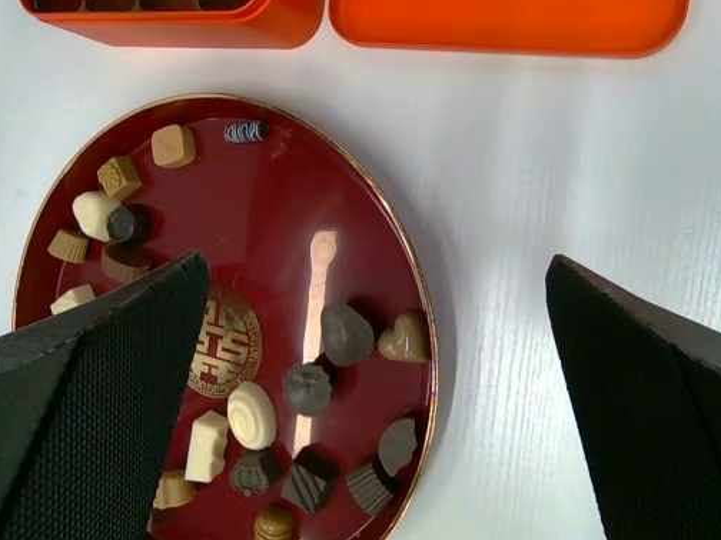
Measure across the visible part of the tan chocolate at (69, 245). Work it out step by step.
Actual size: about 2.4 cm
Edges: (52, 242), (87, 250)
Apparent size = sqrt((87 - 52)^2 + (250 - 242)^2) = 36 px
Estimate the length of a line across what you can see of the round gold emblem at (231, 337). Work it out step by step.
Actual size: about 6.5 cm
Edges: (217, 397), (242, 297)
Apparent size = sqrt((242 - 217)^2 + (397 - 297)^2) = 103 px
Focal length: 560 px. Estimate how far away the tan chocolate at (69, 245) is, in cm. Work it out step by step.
Distance = focal length * actual size / apparent size = 560 * 2.4 / 36 = 37.3 cm
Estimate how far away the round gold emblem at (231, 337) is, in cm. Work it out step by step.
Distance = focal length * actual size / apparent size = 560 * 6.5 / 103 = 35.3 cm
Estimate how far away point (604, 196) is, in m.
0.274
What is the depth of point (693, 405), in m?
0.079
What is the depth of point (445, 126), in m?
0.303
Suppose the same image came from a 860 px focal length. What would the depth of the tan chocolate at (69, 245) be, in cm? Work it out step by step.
Distance = focal length * actual size / apparent size = 860 * 2.4 / 36 = 57.3 cm
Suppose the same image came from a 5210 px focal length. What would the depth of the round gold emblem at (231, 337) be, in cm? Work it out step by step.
Distance = focal length * actual size / apparent size = 5210 * 6.5 / 103 = 328.8 cm
